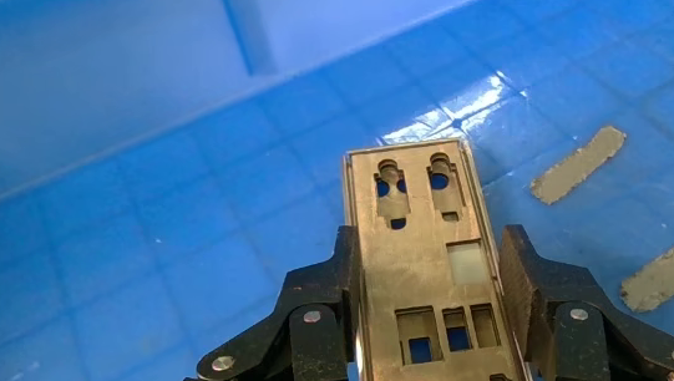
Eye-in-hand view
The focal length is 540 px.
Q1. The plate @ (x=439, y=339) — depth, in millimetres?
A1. 147 millimetres

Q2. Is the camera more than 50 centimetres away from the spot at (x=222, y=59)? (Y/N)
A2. N

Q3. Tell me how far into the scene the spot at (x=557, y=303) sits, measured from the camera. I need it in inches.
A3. 4.6 inches

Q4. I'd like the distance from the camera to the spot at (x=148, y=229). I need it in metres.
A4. 0.210 metres

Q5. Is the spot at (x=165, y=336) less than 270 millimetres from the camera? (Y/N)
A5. Y

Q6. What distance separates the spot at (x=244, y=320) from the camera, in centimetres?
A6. 17.8 centimetres

